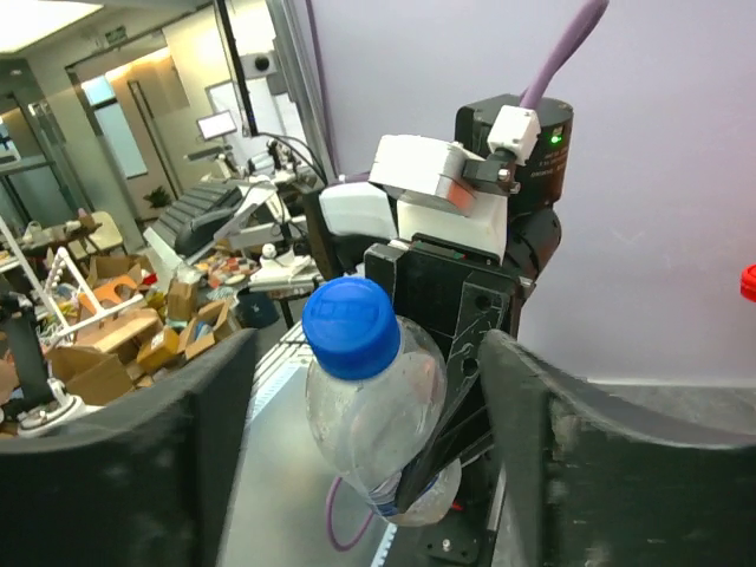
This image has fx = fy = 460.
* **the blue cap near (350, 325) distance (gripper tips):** 1.0 cm
